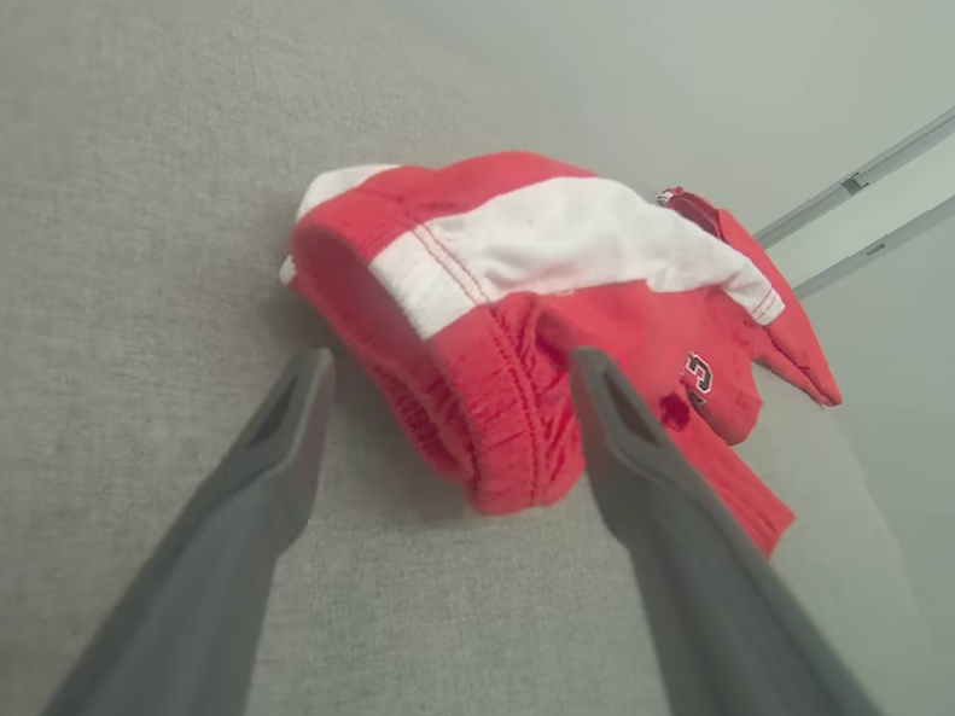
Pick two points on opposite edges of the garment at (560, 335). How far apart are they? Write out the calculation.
True size ≈ 9.5 cm
Edges: (513, 511), (603, 178)
Size in the image = √((603 - 513)² + (511 - 178)²) = 345 px
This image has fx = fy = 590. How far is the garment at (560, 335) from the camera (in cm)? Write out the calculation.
Distance from the camera = focal length · true size / size in the image = 590 · 9.5 / 345 = 16.2 cm
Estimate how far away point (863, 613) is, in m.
0.373
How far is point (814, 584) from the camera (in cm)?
33.7
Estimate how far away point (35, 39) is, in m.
0.162
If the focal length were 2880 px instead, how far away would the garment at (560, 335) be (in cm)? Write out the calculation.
Distance from the camera = focal length · true size / size in the image = 2880 · 9.5 / 345 = 79.3 cm
